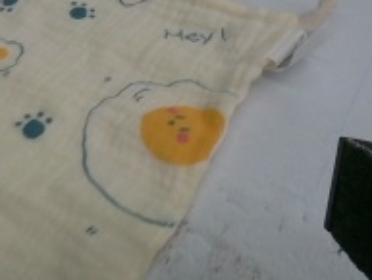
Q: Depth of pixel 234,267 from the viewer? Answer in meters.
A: The camera is 0.147 m from pixel 234,267.
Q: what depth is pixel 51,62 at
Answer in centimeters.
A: Roughly 20.6 cm from the viewpoint.
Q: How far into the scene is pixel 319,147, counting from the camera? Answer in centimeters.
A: About 18.2 cm from the camera.
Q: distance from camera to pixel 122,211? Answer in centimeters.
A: Depth: 15.6 cm.
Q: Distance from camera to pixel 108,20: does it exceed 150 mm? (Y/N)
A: Y.
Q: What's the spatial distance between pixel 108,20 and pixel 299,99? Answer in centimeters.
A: That's roughly 10.9 cm.
